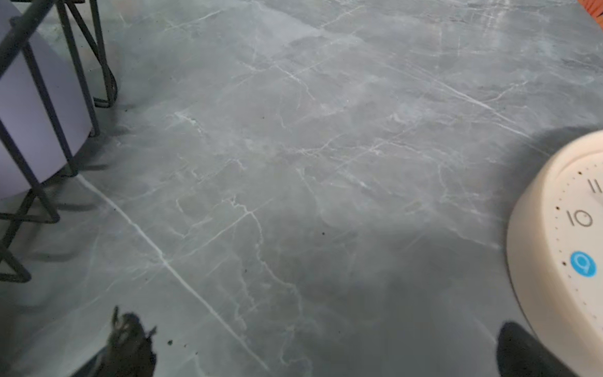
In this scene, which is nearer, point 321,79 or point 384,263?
point 384,263

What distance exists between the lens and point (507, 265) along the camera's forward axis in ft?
0.58

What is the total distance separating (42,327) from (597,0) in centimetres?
50.7

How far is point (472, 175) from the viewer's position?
0.20 m

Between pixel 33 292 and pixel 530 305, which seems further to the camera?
pixel 33 292

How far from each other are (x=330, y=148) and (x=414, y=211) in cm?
6.1

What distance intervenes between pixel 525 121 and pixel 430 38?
0.09 metres

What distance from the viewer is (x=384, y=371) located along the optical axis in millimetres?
163

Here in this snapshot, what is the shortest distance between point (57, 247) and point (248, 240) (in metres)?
0.10

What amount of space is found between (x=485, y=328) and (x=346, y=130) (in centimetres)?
12.4

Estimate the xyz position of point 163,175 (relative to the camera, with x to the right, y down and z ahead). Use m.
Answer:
(-0.082, -0.009, 0.217)

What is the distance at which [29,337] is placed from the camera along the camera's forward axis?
0.594 ft

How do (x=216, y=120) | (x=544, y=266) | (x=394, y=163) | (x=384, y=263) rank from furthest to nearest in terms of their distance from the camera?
(x=216, y=120) > (x=394, y=163) > (x=384, y=263) > (x=544, y=266)

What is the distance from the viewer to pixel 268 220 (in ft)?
0.65

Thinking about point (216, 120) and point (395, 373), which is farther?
point (216, 120)

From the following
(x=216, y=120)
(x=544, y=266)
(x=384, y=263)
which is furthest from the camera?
(x=216, y=120)

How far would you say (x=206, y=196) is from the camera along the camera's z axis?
0.21 meters

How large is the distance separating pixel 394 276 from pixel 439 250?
2.8cm

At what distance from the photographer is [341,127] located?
8.82 inches

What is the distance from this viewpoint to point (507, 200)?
0.19 m

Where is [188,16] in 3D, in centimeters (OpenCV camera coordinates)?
(-9.5, -13.9, 28.8)

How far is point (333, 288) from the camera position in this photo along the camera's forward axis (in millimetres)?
180

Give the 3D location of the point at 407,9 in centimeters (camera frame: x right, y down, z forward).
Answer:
(9.1, -14.3, 27.6)
